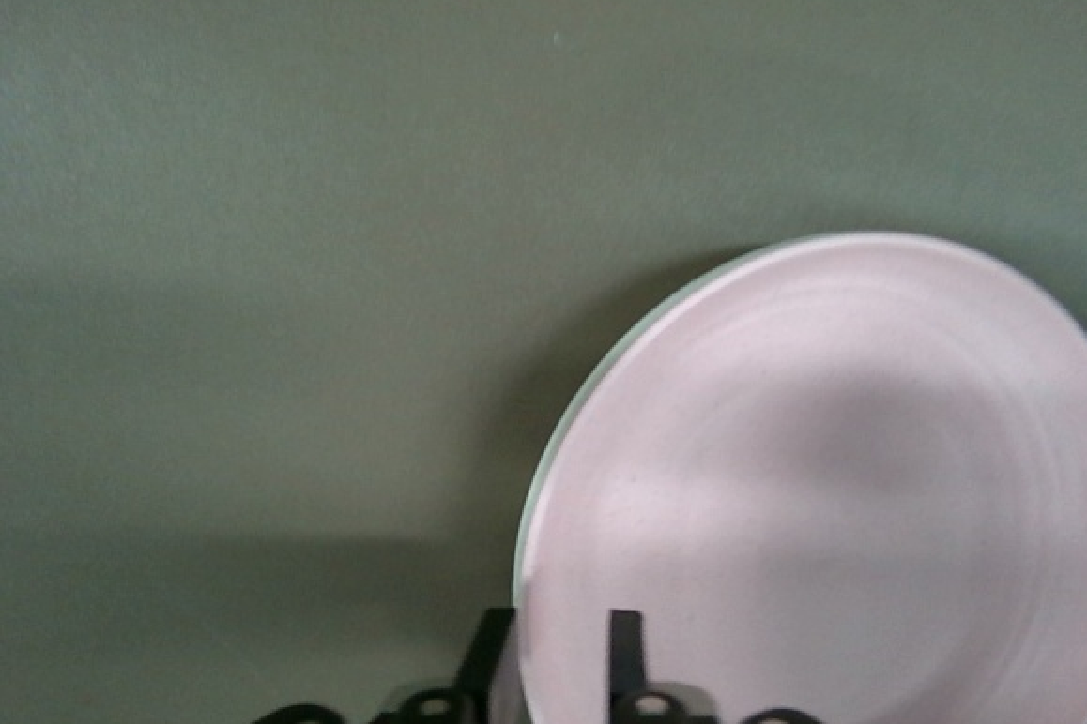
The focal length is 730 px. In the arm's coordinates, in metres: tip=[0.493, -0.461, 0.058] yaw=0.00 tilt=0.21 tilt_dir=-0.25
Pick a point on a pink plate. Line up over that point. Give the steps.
Pink plate: pixel (853, 473)
Where the gripper would land: (545, 629)
Error right in the picture ≈ 0.095 m
Error up in the picture ≈ 0.033 m
Picture right, in the arm's axes = (cos(yaw), sin(yaw)) = (cos(0.00), sin(0.00)) = (1.000, 0.000)
Picture up, in the arm's axes = (-sin(yaw), cos(yaw)) = (0.000, 1.000)
Move = error right × picture right + error up × picture up = 0.095 × (1.000, 0.000) + 0.033 × (0.000, 1.000) = (0.095, 0.033) m
New position = tip + move = (0.493, -0.461) + (0.095, 0.033) = (0.588, -0.428) m
Distance to move = √(0.095² + 0.033²) = 0.101 m
Lined up already (within 0.02 m)? 0.101 ≥ 0.02, so no
